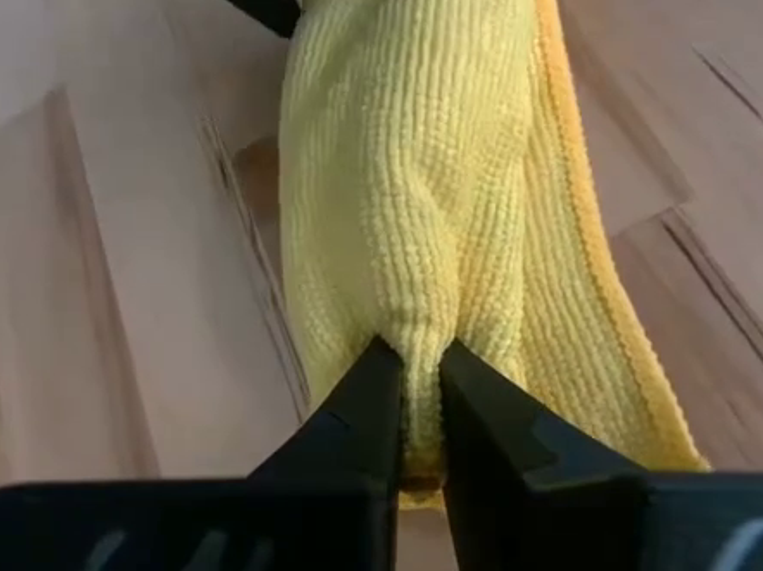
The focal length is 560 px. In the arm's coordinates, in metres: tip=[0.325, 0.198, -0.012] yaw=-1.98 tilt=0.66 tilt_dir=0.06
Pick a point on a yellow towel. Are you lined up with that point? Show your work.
Yellow towel: at (444, 240)
Spot straight below the gripper: (436, 367)
Offset right in the image ≈ 0.008 m
Offset up in the image ≈ 0.023 m
Image right, in the arm's axes = (cos(yaw), sin(yaw)) = (cos(-1.98), sin(-1.98)) = (-0.398, -0.917)
Image up, in the arm's axes = (-sin(yaw), cos(yaw)) = (0.917, -0.398)
Move = offset right × image right + offset up × image up = 0.008 × (-0.398, -0.917) + 0.023 × (0.917, -0.398) = (0.018, -0.016) m
Goal = tip + move = (0.325, 0.198) + (0.018, -0.016) = (0.343, 0.182) m
Distance to move = √(0.018² + (-0.016)²) = 0.024 m
Lined up (within 0.02 m)? 0.024 ≥ 0.02, so no
